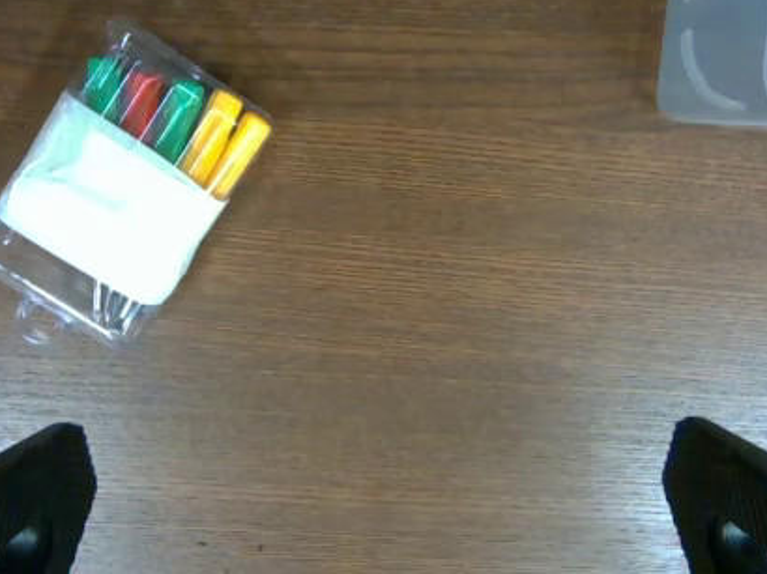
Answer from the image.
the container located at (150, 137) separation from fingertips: 17 centimetres
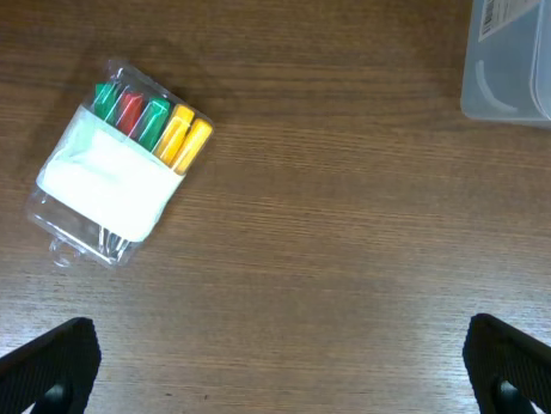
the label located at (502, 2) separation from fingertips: 20 centimetres
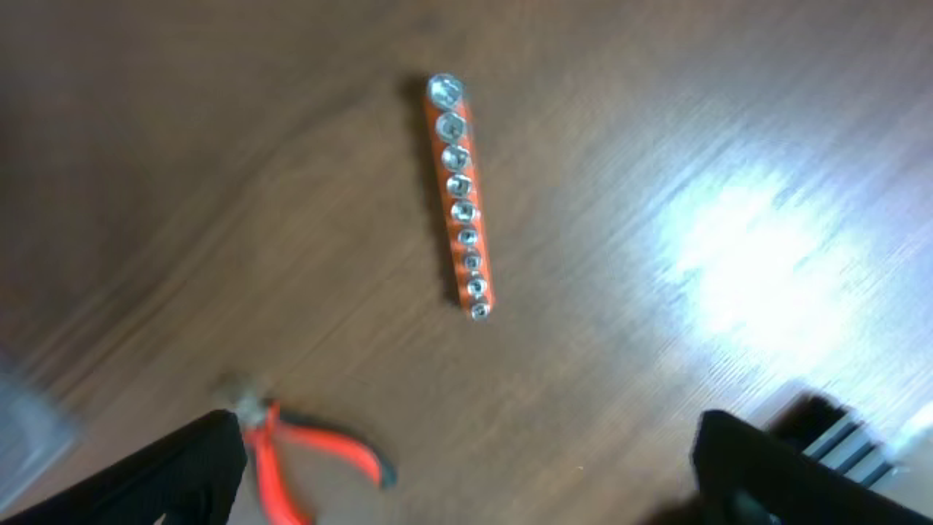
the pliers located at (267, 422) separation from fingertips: 20 centimetres
